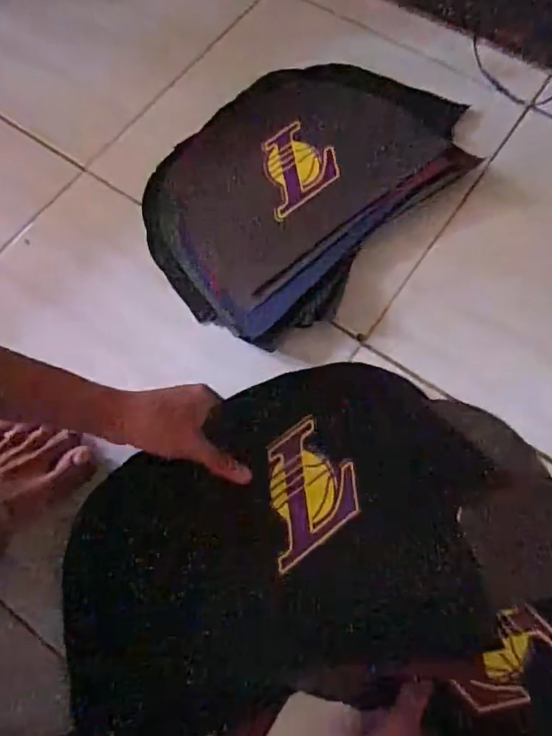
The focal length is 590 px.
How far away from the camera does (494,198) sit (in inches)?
26.34

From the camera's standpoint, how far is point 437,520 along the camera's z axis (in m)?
0.556

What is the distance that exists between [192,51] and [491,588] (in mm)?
856

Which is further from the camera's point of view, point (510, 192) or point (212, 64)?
point (212, 64)

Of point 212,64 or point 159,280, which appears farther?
point 212,64

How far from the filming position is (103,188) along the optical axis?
67.6 cm

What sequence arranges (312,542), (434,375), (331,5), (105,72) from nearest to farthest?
(312,542) → (434,375) → (331,5) → (105,72)

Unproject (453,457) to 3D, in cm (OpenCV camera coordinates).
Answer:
(17.1, 8.6, 56.9)

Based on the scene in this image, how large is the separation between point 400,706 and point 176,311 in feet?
1.390

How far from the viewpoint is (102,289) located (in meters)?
0.648

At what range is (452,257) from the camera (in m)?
0.664

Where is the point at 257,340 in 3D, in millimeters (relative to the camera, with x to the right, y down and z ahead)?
(-19, -30, 627)

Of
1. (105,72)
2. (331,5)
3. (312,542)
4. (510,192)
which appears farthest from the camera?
(105,72)

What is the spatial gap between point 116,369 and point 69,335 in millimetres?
63

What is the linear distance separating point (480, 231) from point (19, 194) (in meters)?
0.541

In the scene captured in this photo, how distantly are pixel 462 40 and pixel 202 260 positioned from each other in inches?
19.45

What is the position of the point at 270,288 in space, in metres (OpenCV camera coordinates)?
(-0.006, -0.087, 0.634)

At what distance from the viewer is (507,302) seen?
63.9 centimetres

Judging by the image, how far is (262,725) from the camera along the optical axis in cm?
49.8

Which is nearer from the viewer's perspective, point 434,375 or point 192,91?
point 434,375

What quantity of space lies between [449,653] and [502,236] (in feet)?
1.421

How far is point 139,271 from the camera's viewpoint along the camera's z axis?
2.138 ft

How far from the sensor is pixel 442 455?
1.870 ft
